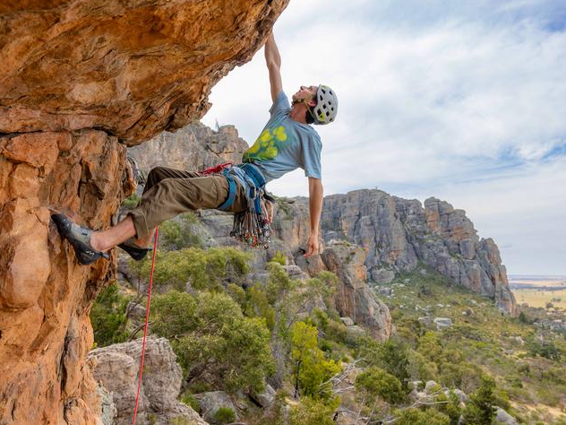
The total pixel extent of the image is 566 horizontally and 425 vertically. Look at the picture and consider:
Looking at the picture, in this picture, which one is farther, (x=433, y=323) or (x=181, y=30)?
(x=433, y=323)

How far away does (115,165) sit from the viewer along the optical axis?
408 centimetres

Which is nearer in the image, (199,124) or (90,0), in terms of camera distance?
(90,0)

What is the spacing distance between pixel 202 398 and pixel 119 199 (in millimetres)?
12909

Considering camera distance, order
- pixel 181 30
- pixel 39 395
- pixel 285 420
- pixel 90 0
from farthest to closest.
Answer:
pixel 285 420
pixel 39 395
pixel 181 30
pixel 90 0

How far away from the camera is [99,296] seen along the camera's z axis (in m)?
15.4

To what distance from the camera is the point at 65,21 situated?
2.46m

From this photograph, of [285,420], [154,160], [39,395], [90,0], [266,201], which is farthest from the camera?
[154,160]

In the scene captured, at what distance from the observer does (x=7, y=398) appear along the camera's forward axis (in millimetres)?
3164

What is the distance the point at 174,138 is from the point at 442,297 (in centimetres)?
5527

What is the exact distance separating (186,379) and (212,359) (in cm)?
134

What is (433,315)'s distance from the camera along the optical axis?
212 feet

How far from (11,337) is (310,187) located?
10.0 ft

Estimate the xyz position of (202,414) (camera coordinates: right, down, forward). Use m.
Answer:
(-2.87, 7.23, 14.30)

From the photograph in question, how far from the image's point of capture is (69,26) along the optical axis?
2538mm

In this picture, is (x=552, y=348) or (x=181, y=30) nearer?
(x=181, y=30)

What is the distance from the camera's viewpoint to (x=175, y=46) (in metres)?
3.16

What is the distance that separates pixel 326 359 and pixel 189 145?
3279 centimetres

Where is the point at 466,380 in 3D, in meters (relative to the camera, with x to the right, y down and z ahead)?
(15.34, 14.07, 33.61)

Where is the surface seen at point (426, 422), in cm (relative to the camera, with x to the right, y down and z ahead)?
(622, 909, 1737)

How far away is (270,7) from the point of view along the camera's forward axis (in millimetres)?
3470

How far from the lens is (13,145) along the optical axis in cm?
297

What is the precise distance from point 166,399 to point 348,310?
38.1 m
